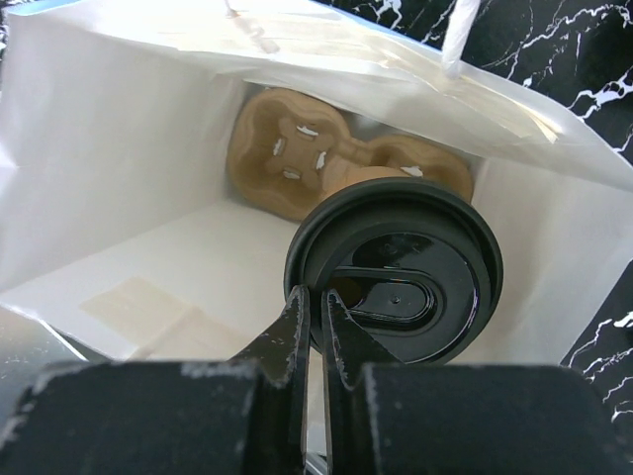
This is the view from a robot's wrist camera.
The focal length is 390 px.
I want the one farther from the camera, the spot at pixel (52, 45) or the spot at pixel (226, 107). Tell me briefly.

The spot at pixel (226, 107).

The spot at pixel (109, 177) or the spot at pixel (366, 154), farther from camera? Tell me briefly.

The spot at pixel (366, 154), I'd say.

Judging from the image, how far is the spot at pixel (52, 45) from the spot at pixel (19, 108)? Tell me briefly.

The distance is about 2.6 cm.

